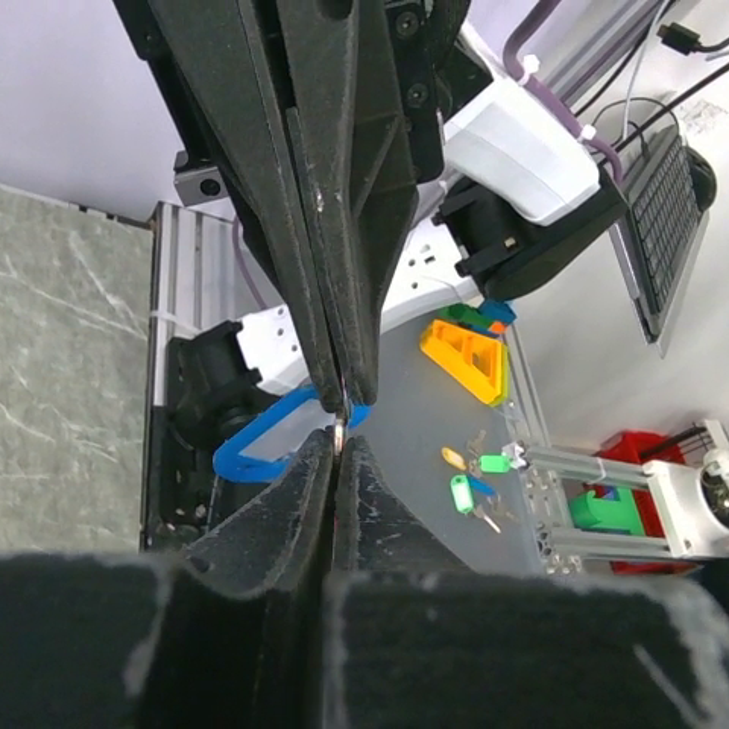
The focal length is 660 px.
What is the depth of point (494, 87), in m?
0.311
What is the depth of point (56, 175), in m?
0.724
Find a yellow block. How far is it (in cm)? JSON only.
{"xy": [467, 353], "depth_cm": 92.0}
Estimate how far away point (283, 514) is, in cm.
9.5
